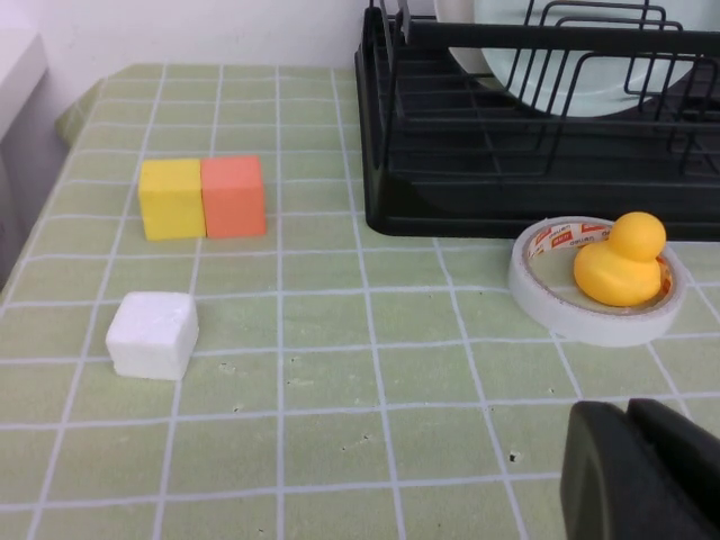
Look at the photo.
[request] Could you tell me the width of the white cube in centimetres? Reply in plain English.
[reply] It measures about 4.5 centimeters.
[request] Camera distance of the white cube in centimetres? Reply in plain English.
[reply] That's 33.4 centimeters.
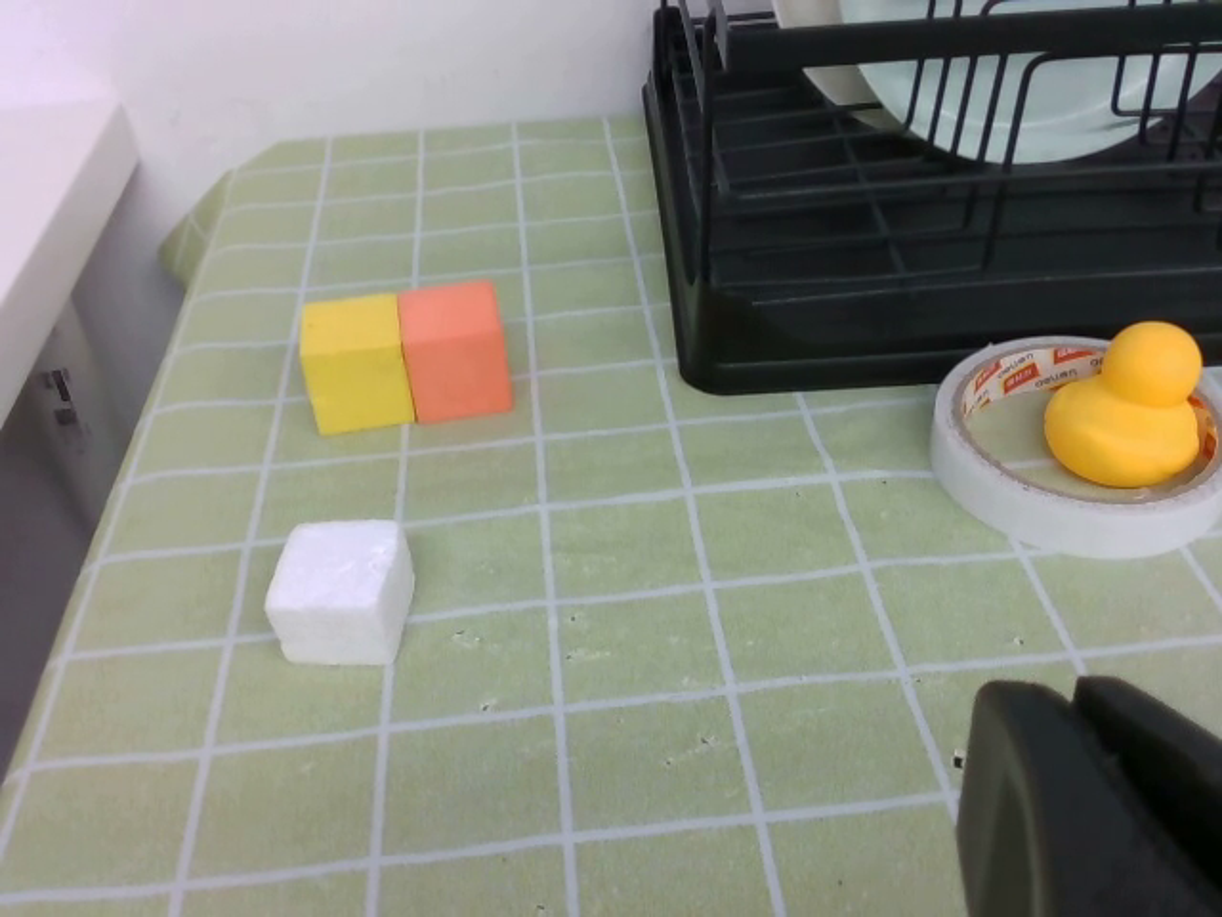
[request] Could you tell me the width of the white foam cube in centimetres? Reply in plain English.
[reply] It measures about 4.4 centimeters.
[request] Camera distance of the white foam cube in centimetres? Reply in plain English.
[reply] That's 34.1 centimeters.
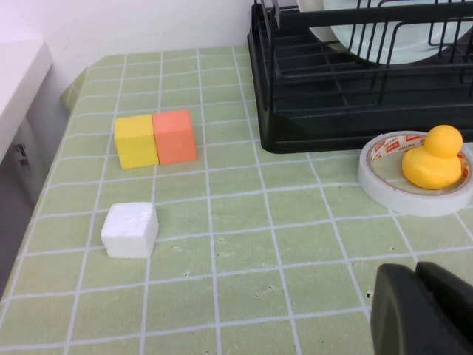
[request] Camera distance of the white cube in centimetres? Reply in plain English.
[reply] That's 34.2 centimeters.
